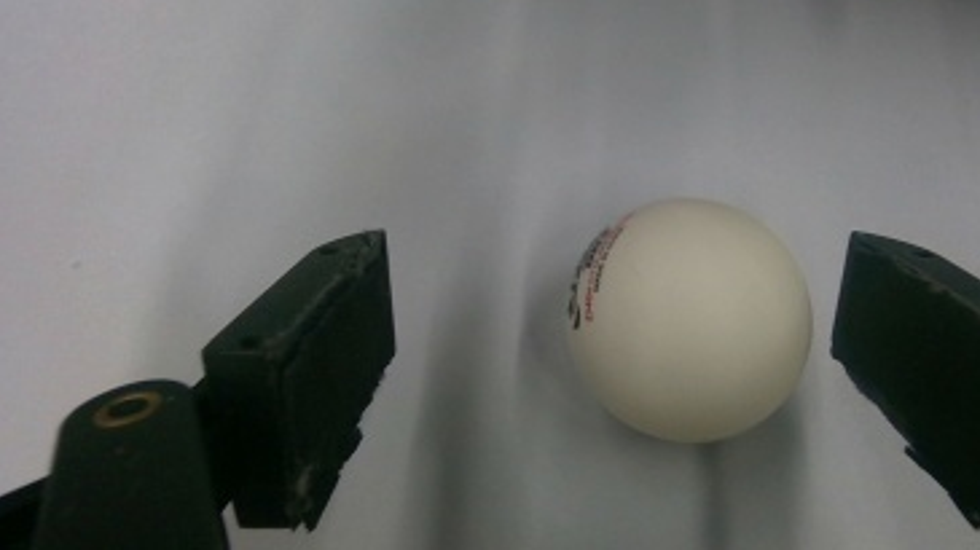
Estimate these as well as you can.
More than 0.02 metres wide: is that true of the white ball located at (691, 320)?

yes

Camera-to-white ball located at (691, 320) range, in m? No need to be exact.

approximately 0.08 metres

